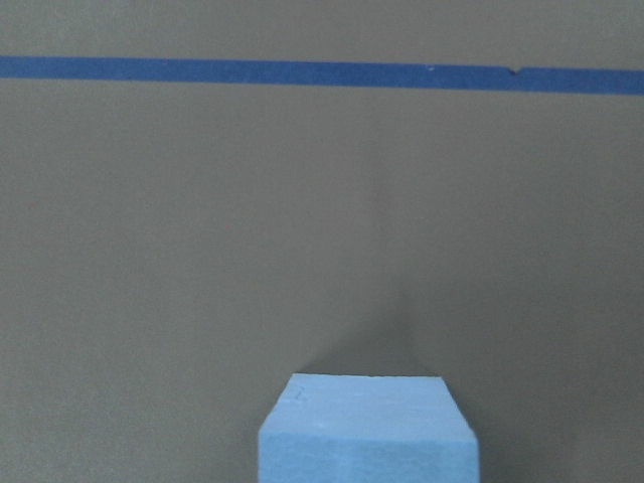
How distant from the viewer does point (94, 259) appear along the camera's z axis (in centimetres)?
18.9

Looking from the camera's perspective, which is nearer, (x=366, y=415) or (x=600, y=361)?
(x=366, y=415)

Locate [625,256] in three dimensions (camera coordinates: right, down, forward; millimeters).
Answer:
(97, 5, 183)

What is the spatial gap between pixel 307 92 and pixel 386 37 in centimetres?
3.7

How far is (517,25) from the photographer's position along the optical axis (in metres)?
0.189

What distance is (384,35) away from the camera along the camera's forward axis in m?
0.190

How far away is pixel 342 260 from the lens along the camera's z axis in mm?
185

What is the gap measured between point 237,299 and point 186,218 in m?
0.037

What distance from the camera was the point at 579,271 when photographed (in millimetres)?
183

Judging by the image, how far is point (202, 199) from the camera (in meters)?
0.188

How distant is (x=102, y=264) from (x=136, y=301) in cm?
2.0

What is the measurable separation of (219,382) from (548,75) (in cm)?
17.1

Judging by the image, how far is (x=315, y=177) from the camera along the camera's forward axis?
187 mm

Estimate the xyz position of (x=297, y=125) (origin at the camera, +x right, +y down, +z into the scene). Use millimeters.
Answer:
(-26, -45, 189)

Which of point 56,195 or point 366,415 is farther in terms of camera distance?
point 56,195

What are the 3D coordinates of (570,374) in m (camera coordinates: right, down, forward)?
(0.075, 0.049, 0.181)

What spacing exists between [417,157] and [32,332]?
0.163 m

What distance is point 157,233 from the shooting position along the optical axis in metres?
0.188

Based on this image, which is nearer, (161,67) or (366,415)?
(366,415)

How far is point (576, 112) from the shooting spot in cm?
18.7

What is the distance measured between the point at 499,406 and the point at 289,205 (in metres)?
0.108
